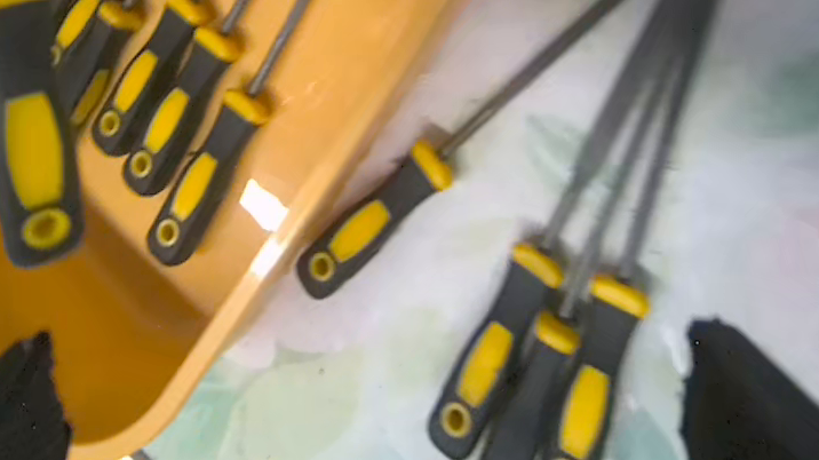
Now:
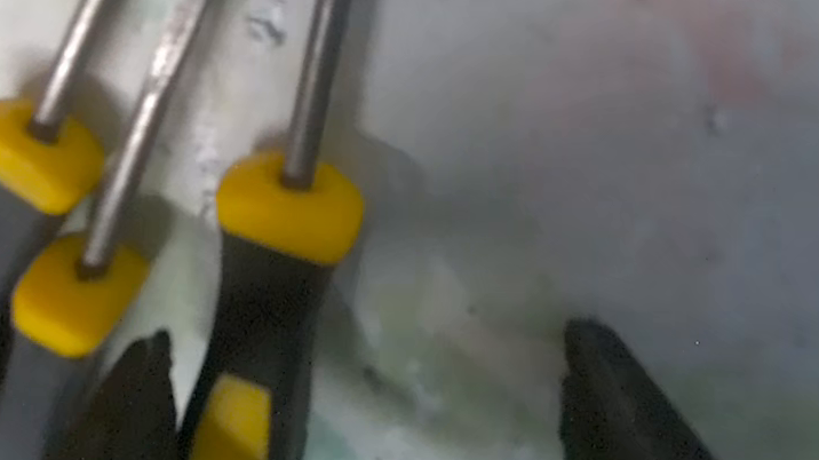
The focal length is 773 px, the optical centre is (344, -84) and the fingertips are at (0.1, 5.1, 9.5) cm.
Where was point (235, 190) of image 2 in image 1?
[599, 282]
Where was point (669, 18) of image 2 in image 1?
[813, 225]
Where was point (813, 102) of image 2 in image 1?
out of view
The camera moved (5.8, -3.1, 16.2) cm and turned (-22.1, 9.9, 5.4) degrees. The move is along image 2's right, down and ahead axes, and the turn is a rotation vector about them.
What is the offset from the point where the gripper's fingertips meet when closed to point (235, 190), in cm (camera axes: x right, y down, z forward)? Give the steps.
In image 1: (599, 282)
Lens distortion: small, but non-square pixels can throw off triangulation
Depth by eye ≈ 9.2 cm
Right of the camera ≈ -1.3 cm
Down from the camera ≈ 3.0 cm
From the fingertips = (right, down, depth) - fingertips = (-1.3, 3.0, 9.2) - (0.1, 5.1, 9.5) = (-1.4, -2.1, -0.3) cm
If I closed now, would that point be between the fingertips? no
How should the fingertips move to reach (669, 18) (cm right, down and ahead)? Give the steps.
In image 1: (813, 225)
Lens distortion: small, but non-square pixels can throw off triangulation
Depth by eye ≈ 8.6 cm
Right of the camera = (x - centre x) * depth / focal length = (669 - 344) * 8.6 / 773 = 3.6 cm
Down from the camera = (y - centre y) * depth / focal length = (18 - (-84)) * 8.6 / 773 = 1.1 cm
From the fingertips = (right, down, depth) - fingertips = (3.6, 1.1, 8.6) - (0.1, 5.1, 9.5) = (3.5, -4.0, -0.9) cm
If I closed now, would that point be between the fingertips? no
